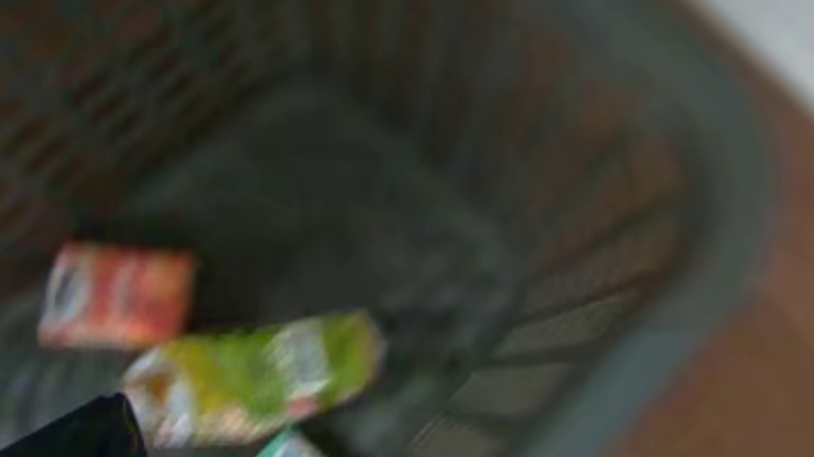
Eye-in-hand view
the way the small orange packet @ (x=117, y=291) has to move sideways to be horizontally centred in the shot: right.
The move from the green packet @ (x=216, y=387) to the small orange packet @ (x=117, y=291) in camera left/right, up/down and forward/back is 0.064 meters left, 0.049 meters up and 0.020 meters forward.
